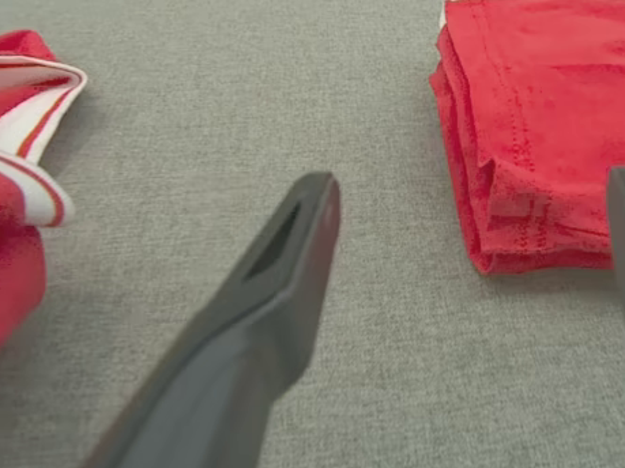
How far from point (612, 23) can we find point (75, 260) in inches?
8.64

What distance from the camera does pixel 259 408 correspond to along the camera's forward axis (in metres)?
0.082

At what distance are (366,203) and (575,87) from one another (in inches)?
3.44

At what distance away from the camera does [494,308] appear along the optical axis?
216mm

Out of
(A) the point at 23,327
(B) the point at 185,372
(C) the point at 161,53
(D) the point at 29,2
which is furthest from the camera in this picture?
(D) the point at 29,2

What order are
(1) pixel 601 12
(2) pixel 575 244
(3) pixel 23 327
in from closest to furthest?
(2) pixel 575 244
(3) pixel 23 327
(1) pixel 601 12

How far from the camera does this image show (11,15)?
0.396 m

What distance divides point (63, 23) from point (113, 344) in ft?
0.751

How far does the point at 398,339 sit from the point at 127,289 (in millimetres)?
89

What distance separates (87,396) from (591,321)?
150mm

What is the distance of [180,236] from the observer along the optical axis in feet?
0.822

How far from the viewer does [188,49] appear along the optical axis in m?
0.348

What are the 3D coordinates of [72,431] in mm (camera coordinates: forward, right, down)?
(204, -62, 52)

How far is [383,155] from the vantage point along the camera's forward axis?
27.3cm

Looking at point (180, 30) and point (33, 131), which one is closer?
point (33, 131)

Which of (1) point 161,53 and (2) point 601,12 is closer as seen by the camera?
(2) point 601,12

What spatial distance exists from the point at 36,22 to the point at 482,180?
0.943ft

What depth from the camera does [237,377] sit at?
79 mm

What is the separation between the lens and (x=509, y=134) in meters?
0.208

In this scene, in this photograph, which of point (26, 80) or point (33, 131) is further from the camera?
point (26, 80)

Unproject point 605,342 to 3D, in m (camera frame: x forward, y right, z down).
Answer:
(0.204, 0.091, 0.035)

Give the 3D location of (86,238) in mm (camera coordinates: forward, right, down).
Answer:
(253, -76, 1)

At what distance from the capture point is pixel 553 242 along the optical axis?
196 millimetres
